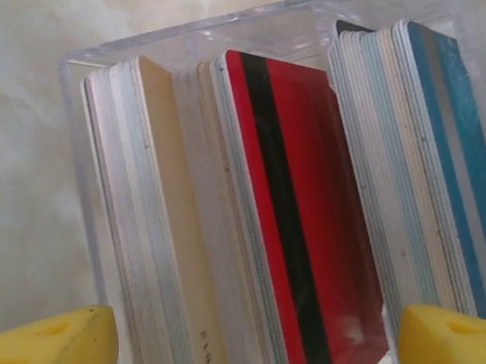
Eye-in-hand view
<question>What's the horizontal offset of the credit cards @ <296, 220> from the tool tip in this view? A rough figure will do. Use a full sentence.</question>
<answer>The left/right gap between the gripper fingers and the credit cards @ <296, 220> measures 1 centimeter to the right.</answer>
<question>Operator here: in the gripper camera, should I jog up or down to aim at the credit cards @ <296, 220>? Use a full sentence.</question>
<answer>From the wrist cam's viewpoint, getting the tool on the credit cards @ <296, 220> means going up.</answer>
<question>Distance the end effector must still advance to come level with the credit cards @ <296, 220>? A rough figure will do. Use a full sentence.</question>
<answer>Measured along the approach axis, the fingertips are short of the credit cards @ <296, 220> by 2 centimeters.</answer>
